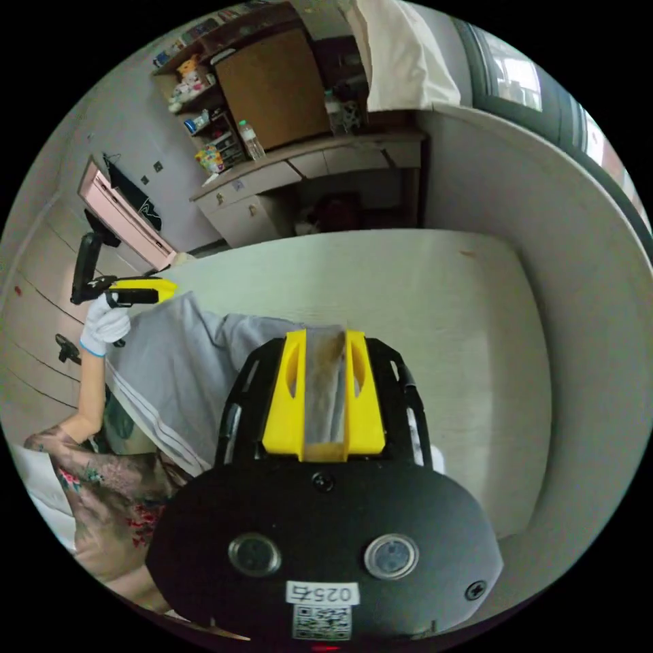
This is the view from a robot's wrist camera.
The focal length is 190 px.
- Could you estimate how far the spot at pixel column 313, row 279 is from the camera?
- The depth of the spot at pixel column 313, row 279 is 26.2 cm.
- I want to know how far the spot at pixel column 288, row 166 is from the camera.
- Relative to the camera, the spot at pixel column 288, row 166 sits at a depth of 74.5 cm.
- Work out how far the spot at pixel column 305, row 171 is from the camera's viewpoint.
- Measured from the camera, the spot at pixel column 305, row 171 is 76.3 cm away.
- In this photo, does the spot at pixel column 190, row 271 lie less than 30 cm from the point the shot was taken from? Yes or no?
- No.
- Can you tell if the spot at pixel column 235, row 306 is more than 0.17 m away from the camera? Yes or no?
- Yes.
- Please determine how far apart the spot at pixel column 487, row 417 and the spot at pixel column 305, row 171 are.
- The segment joining the spot at pixel column 487, row 417 and the spot at pixel column 305, row 171 has a length of 113.6 cm.
